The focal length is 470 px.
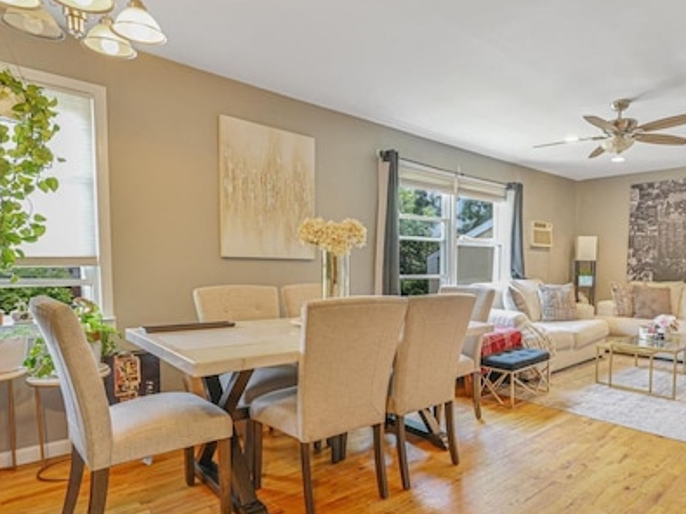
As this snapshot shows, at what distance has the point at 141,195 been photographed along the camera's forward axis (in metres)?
3.25

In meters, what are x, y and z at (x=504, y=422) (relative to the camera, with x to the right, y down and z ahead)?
(1.16, 1.18, 3.11)

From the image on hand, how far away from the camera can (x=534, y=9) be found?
228cm

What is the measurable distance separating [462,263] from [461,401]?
207 cm

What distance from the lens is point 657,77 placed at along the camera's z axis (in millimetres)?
2889

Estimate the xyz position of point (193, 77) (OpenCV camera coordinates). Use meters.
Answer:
(-0.94, -1.18, 3.44)

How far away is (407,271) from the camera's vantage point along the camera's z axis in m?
4.81

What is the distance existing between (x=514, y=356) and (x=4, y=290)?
3.32 m

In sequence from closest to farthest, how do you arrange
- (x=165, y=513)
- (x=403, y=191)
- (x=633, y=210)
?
1. (x=165, y=513)
2. (x=403, y=191)
3. (x=633, y=210)

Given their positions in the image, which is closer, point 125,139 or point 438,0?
point 438,0

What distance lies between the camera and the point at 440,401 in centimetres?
242

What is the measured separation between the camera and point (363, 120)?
4.31m

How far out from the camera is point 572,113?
3725 mm

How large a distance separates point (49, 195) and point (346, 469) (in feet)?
7.43

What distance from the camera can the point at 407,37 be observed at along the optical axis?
2.70 m

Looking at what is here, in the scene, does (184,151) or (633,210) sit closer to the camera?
(184,151)

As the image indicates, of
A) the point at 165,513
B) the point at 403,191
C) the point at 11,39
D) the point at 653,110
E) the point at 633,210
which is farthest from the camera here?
the point at 633,210

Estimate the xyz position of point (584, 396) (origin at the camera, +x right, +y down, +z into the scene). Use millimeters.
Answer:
(2020, 1168, 3551)

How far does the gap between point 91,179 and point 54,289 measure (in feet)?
2.20

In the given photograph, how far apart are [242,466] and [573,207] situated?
6.17 metres

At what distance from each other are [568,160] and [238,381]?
4.86 meters

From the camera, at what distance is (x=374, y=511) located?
209 cm

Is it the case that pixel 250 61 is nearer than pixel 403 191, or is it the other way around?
pixel 250 61
